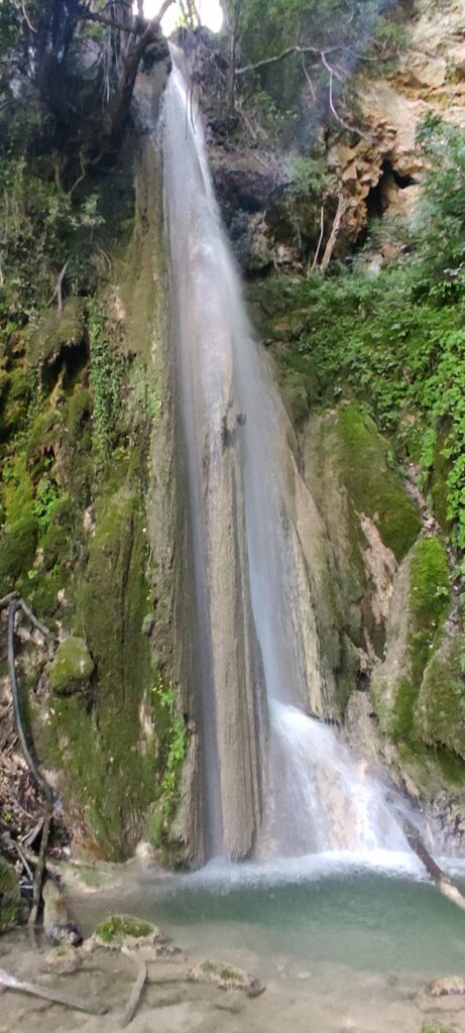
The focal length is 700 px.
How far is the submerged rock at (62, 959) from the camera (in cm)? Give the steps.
Edges: (43, 959), (82, 959)
Actual size ≈ 22.9 cm
Apparent size = 82 − 43 = 39 px
Distance from the camera = focal length × actual size ÷ apparent size = 700 × 22.9 ÷ 39 = 411.0 cm
